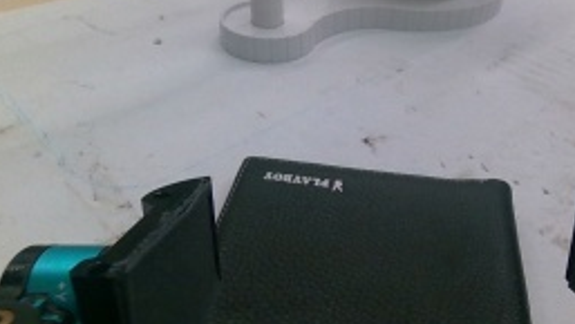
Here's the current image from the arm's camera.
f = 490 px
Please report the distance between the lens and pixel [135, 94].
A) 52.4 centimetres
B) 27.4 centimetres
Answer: B
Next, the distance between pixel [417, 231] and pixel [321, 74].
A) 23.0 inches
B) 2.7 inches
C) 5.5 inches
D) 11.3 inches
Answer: C
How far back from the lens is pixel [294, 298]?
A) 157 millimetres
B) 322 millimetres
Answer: A
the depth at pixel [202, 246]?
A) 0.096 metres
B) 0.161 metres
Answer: A
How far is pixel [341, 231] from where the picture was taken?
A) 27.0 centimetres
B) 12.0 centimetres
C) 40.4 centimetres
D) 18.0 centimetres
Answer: D
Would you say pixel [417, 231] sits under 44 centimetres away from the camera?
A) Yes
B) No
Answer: A
